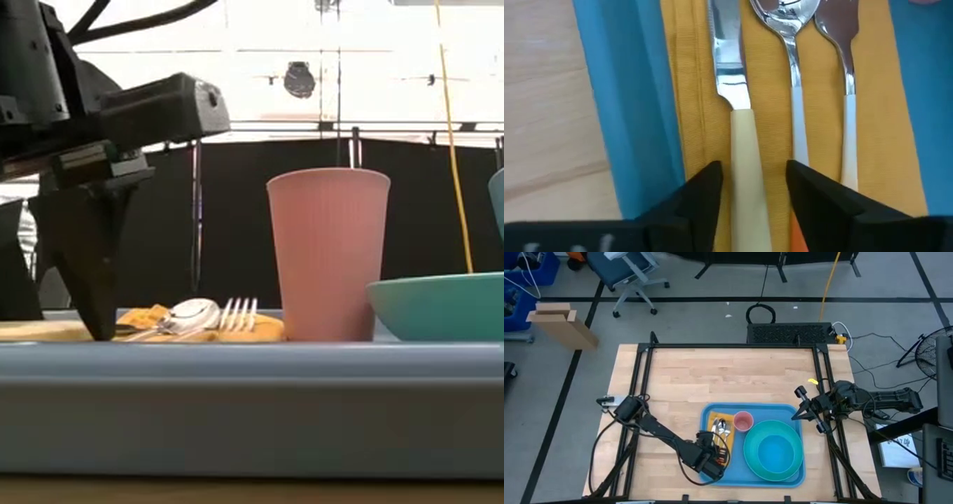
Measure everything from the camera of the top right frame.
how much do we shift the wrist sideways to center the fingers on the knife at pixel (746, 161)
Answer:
0.003 m left
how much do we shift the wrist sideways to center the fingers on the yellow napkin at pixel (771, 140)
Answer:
0.010 m right
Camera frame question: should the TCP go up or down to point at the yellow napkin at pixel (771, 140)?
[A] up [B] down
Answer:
A
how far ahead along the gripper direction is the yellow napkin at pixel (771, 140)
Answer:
0.007 m
